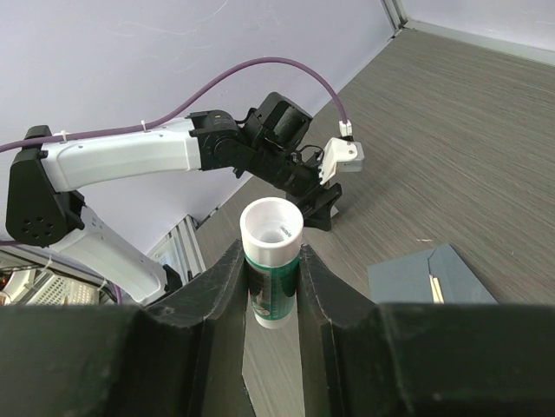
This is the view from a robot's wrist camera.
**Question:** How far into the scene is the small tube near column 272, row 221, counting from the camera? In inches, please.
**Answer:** 4.5 in

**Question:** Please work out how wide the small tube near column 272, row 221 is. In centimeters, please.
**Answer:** 1.7 cm

